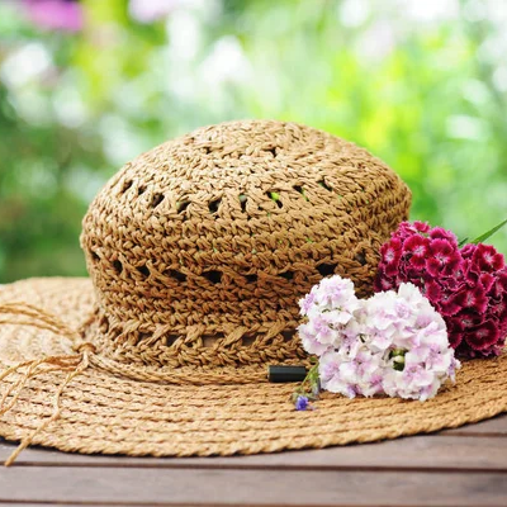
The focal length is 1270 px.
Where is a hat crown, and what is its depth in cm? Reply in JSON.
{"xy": [233, 240], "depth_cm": 68.4}
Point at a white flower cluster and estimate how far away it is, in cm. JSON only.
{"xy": [377, 341], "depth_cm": 65.0}
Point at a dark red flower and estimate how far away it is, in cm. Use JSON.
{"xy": [454, 285], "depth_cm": 69.4}
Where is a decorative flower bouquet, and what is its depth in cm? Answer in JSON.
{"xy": [410, 318], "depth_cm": 65.0}
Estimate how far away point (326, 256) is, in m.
0.691
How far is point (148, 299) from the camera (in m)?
0.718
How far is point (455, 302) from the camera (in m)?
0.694
